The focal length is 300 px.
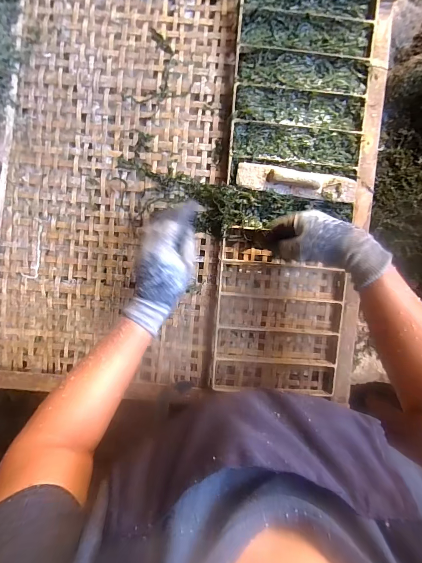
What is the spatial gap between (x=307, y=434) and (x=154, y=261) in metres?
0.28

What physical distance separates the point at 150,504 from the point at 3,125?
62.7 cm

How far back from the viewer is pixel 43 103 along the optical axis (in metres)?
0.53

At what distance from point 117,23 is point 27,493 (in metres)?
0.70

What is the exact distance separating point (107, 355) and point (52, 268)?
0.26m

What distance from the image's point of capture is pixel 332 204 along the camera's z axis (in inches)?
19.97

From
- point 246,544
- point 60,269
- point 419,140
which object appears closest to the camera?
point 246,544

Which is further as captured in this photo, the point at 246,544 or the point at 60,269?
the point at 60,269

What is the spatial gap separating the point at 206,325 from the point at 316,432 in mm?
313

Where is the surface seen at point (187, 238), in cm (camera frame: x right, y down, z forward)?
(-3.5, -6.6, 43.9)

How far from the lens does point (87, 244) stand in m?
0.55

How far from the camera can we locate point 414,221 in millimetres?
623

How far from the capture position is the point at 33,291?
567 mm

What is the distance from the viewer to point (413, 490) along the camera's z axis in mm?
229

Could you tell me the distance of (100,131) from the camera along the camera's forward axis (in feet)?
1.74

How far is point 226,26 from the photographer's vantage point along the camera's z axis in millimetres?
510

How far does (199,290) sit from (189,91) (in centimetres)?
35.7

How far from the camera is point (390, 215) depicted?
64.3cm

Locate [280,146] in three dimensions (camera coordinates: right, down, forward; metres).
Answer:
(0.120, -0.235, 0.500)

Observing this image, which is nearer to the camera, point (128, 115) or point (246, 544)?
point (246, 544)

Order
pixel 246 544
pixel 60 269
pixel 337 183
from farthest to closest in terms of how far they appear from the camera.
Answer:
1. pixel 60 269
2. pixel 337 183
3. pixel 246 544

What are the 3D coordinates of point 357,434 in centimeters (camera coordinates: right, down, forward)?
(13.5, 14.0, 27.6)

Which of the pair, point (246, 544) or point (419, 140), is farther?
point (419, 140)
